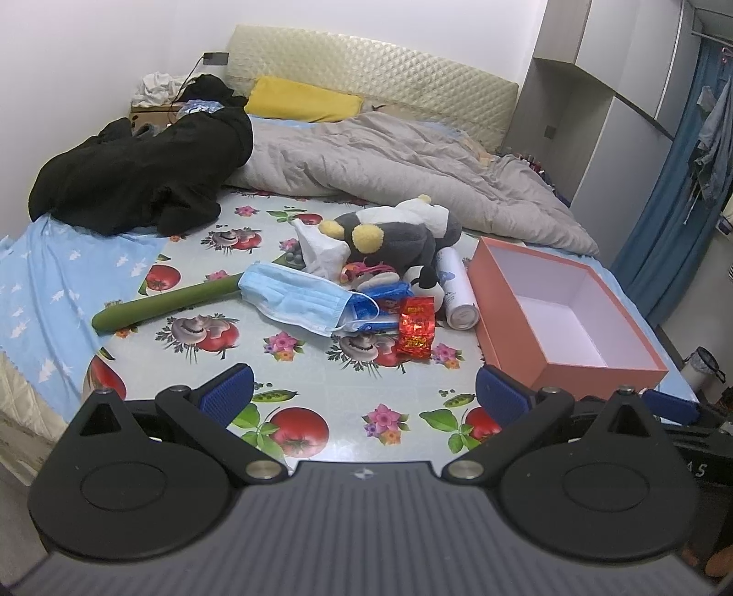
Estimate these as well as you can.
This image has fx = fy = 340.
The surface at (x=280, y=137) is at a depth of 42 inches.
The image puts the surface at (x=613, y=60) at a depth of 49 inches.
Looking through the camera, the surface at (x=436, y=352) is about 21 inches away.
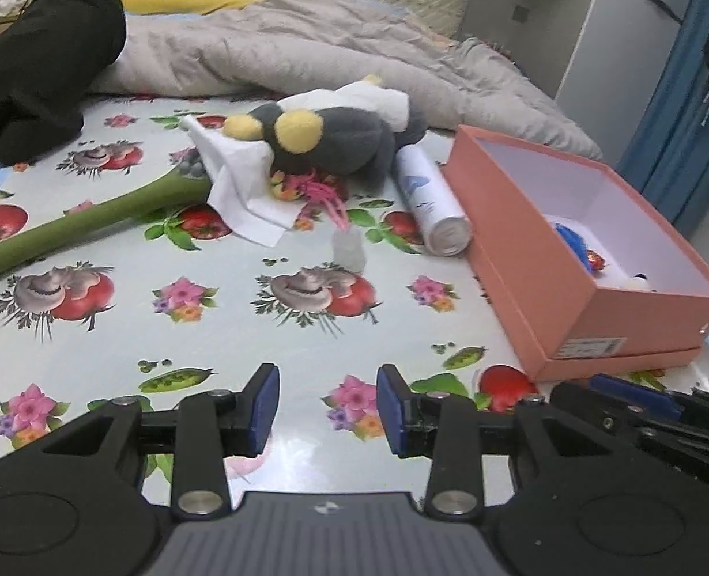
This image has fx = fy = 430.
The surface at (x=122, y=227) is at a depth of 16 inches.
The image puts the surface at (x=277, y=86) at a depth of 29 inches.
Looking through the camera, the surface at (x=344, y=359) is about 14 inches away.
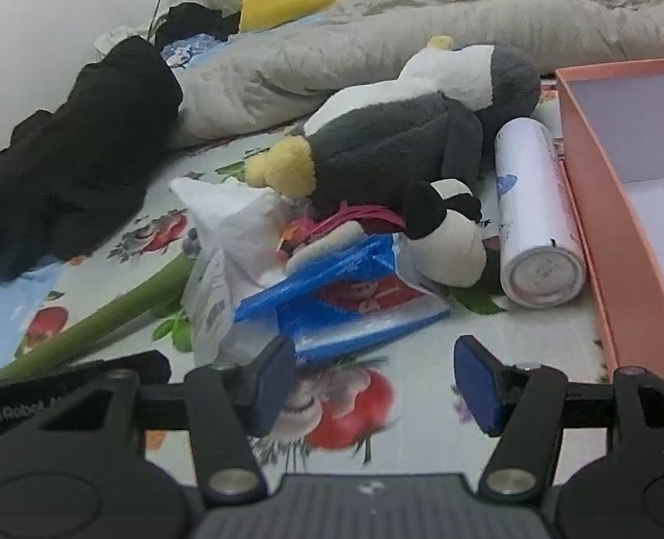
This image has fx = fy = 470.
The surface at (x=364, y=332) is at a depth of 13 inches.
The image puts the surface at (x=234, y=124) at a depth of 29 inches.
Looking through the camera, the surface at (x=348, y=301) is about 14 inches away.
